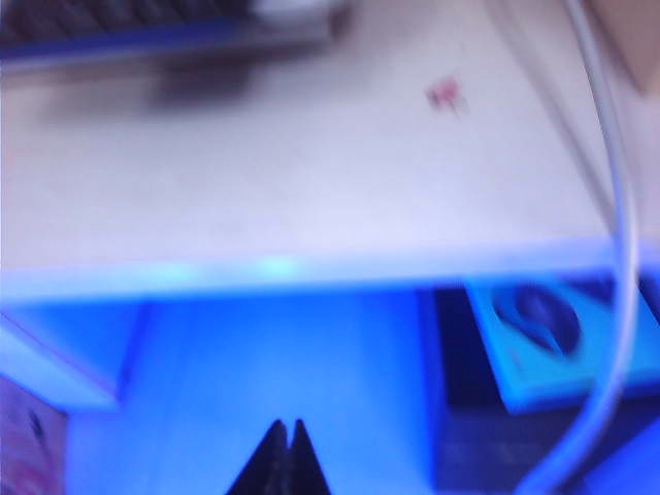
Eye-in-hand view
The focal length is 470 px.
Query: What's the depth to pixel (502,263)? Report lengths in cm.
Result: 21.6
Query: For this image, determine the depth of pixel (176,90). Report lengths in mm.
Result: 299
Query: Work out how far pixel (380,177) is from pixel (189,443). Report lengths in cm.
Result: 64.3
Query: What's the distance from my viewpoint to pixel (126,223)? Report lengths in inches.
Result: 9.6
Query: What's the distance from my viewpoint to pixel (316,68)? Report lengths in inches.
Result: 11.6
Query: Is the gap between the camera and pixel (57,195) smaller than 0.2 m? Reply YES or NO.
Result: NO.
